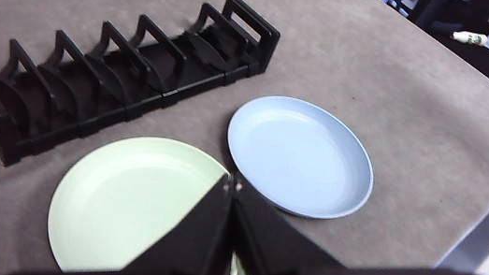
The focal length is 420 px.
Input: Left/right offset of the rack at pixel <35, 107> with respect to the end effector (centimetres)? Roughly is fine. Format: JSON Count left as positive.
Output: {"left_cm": 22}
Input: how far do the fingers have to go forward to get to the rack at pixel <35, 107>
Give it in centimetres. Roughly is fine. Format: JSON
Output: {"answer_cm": 34}
